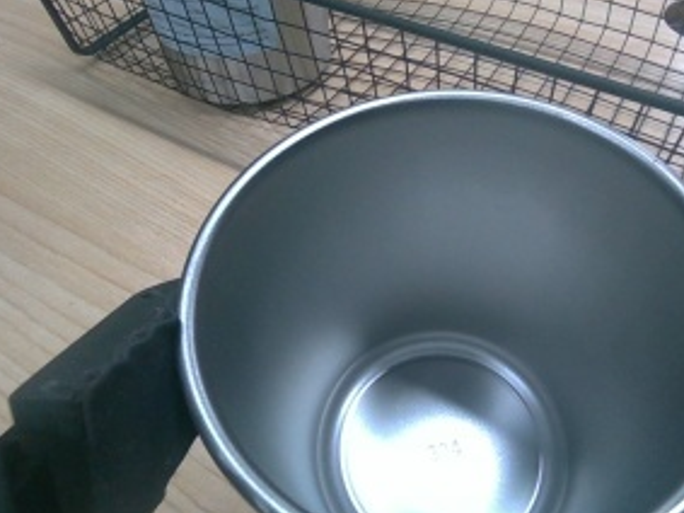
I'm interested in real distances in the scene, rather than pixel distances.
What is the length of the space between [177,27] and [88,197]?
0.09m

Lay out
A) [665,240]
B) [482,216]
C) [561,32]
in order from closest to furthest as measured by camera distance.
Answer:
[665,240]
[482,216]
[561,32]

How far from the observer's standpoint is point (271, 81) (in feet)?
0.86

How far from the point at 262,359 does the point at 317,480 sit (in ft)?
0.09

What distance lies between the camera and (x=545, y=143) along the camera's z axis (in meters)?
0.09

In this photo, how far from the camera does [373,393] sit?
0.401 feet

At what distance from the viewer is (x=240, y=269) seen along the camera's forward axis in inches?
3.56

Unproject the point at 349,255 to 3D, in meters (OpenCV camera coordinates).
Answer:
(0.002, 0.000, 0.107)

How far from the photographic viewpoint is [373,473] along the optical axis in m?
0.11

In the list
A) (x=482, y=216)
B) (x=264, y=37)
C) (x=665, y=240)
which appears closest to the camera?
(x=665, y=240)

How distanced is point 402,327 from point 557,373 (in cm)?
3.6

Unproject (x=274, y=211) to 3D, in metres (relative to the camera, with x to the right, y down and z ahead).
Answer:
(-0.011, -0.008, 0.094)

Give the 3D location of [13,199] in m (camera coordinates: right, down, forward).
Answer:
(-0.150, -0.026, 0.261)

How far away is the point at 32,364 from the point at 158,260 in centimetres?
5.8

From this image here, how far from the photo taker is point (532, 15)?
0.30 metres

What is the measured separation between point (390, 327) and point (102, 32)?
0.30m

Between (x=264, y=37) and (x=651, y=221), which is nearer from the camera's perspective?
(x=651, y=221)

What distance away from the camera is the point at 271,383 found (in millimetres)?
97

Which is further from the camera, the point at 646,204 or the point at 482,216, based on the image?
the point at 482,216

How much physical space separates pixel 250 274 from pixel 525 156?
0.05 meters

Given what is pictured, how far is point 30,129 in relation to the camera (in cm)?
29.1

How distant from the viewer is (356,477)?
10.9 cm
